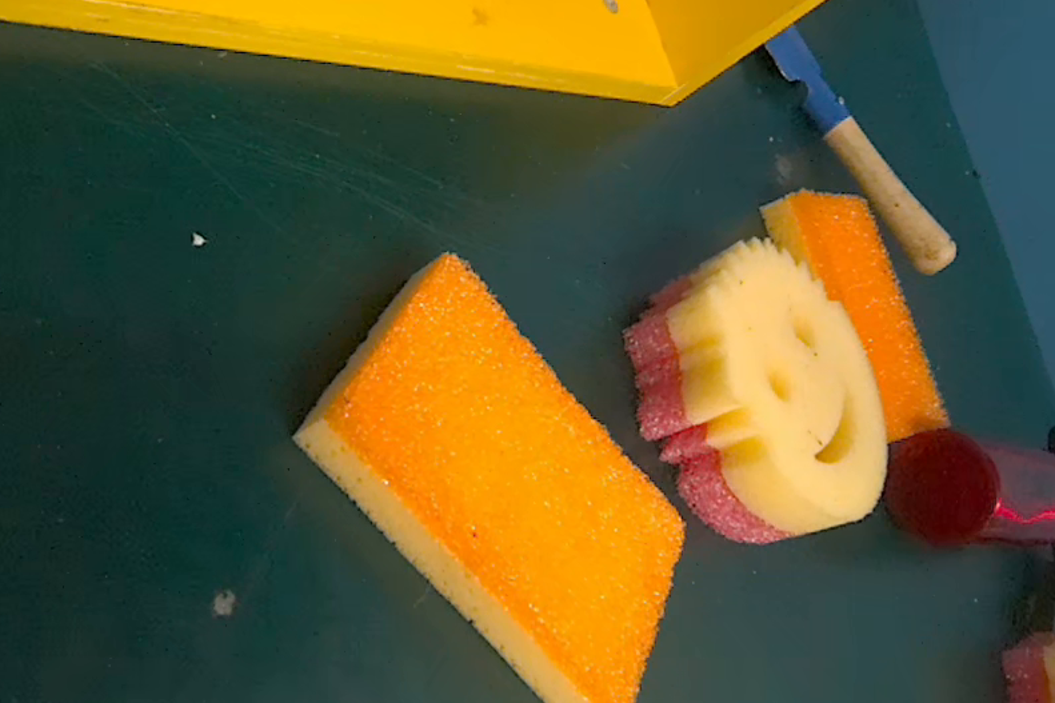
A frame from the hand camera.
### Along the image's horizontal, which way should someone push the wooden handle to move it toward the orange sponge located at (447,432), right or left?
Left.

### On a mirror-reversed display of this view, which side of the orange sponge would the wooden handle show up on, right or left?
Left.

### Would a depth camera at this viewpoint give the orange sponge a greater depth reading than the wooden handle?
No.

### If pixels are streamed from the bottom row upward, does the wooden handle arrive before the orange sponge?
No.

